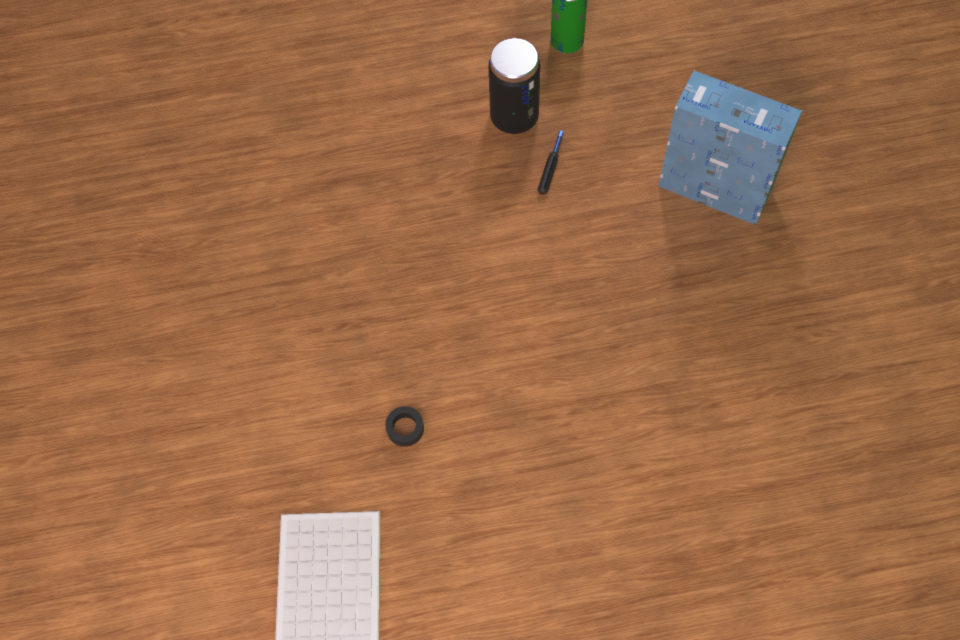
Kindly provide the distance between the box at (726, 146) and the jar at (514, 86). 0.31 m.
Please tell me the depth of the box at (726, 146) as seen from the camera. 1.57 m.
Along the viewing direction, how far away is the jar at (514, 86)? 1.67 m.
